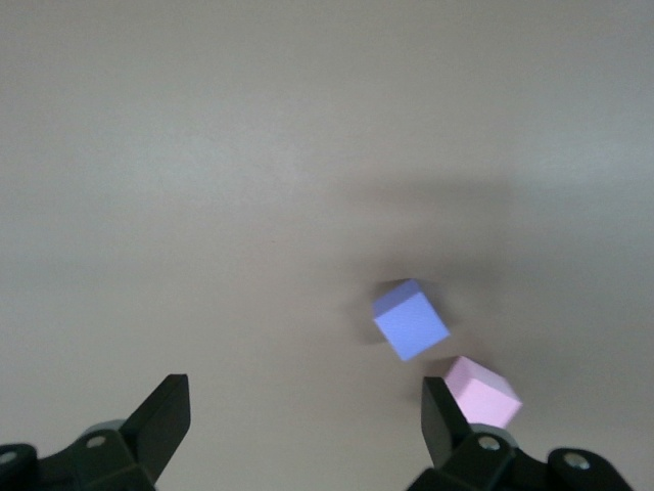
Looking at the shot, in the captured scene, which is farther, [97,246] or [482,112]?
[97,246]

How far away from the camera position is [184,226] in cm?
49.4

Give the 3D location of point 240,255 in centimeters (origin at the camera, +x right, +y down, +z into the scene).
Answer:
(-11.2, 0.7, 49.7)

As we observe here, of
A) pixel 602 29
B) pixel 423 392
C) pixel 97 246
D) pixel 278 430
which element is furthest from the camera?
pixel 278 430

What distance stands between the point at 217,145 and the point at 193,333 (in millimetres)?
243

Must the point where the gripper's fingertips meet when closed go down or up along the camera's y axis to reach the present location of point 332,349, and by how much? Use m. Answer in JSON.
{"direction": "down", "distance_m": 0.066}

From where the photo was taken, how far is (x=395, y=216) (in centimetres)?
48.0

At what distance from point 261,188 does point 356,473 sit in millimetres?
405

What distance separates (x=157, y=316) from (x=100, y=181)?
0.604 ft

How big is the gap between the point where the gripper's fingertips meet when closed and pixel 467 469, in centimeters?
8.3

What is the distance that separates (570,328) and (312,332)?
12.85 inches

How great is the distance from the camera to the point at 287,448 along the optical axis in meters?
0.541

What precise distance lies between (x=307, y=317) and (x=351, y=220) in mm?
136

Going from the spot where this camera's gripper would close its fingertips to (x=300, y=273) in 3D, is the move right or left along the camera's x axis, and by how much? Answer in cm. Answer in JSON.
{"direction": "left", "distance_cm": 2.6}

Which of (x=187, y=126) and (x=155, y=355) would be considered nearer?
(x=187, y=126)

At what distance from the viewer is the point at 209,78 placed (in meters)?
0.461

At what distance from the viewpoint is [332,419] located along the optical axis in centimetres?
53.1

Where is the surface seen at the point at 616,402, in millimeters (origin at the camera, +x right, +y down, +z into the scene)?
(371, 198, 509)

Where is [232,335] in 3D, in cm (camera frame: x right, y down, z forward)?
(-12.8, 11.1, 51.6)

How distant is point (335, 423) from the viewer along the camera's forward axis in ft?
1.744

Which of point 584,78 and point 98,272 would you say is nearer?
point 584,78

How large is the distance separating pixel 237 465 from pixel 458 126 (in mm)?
533

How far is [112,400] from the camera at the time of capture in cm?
54.0

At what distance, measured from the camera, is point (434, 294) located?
1.623ft

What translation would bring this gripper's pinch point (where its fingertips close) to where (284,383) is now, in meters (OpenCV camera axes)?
(-0.050, 0.114, 0.361)

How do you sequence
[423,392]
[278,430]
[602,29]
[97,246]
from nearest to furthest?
[423,392] < [602,29] < [97,246] < [278,430]

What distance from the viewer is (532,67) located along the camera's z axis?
1.457 ft
